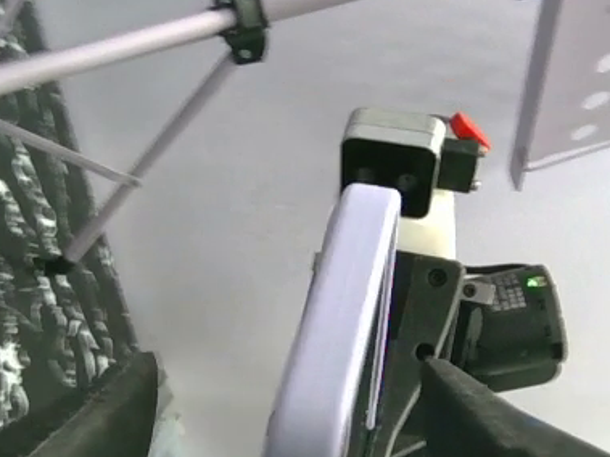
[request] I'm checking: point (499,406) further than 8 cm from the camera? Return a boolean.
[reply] True
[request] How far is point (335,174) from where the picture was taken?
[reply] 71 cm
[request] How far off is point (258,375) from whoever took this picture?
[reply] 79 cm
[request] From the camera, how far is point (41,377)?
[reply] 54 cm
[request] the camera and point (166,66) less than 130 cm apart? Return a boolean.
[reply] True
